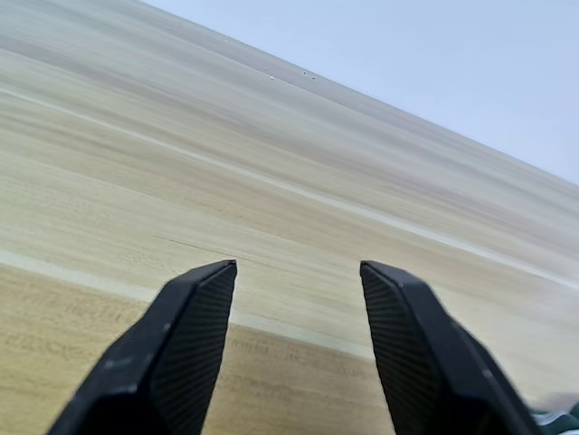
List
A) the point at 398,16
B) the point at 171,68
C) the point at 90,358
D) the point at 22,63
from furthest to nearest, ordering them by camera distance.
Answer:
the point at 398,16
the point at 171,68
the point at 22,63
the point at 90,358

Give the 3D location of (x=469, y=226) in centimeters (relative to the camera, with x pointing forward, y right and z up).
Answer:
(27.1, 17.4, 1.0)

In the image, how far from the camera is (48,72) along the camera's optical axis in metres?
0.227

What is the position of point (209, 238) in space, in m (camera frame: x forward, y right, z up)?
(0.160, -0.049, -0.002)

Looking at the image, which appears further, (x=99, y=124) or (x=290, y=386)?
(x=99, y=124)

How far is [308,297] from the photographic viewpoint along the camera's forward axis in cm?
15.2

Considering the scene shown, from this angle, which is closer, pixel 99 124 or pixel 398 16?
pixel 99 124

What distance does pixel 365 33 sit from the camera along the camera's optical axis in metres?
0.458

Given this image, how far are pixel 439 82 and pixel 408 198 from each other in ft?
1.132

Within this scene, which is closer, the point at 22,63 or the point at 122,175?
the point at 122,175

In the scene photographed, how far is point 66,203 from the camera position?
14.6 cm

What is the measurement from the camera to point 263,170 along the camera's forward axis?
228 mm

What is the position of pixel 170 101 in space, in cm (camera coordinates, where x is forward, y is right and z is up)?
(25.8, -11.5, 12.7)

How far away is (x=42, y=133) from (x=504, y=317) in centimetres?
33.2

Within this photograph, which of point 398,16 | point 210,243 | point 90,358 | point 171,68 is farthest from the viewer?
point 398,16

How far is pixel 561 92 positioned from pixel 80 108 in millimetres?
687

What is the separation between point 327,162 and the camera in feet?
0.903

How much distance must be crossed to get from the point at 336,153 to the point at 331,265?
0.164 metres

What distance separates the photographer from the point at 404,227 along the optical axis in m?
0.234

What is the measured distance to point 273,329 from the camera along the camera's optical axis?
13.2cm

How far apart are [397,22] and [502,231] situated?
0.376m

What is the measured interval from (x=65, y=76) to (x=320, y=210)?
0.804ft

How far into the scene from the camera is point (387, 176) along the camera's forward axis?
0.978 ft
